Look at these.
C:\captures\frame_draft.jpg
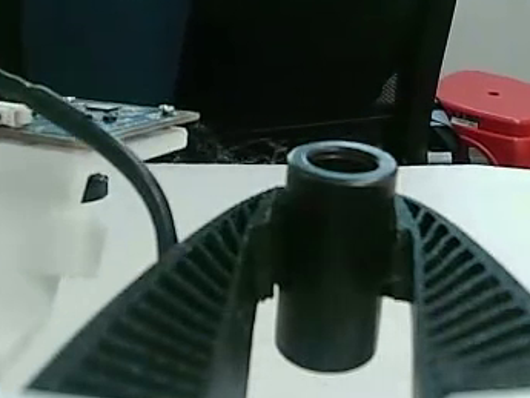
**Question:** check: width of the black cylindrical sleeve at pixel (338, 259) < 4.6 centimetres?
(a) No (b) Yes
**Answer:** (b)

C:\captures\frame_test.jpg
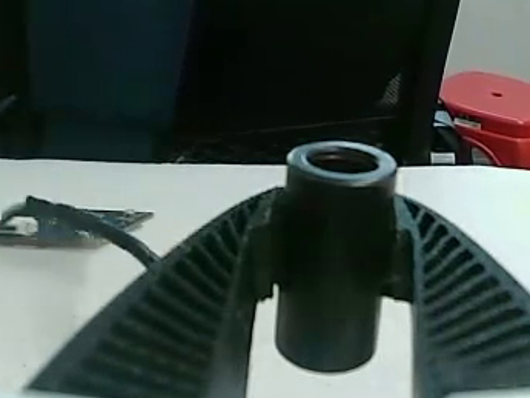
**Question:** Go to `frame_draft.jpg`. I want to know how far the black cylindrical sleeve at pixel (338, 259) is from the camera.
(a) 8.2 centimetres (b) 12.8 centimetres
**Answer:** (b)

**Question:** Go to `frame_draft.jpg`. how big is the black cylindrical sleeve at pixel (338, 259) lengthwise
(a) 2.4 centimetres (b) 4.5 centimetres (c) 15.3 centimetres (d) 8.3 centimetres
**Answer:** (b)

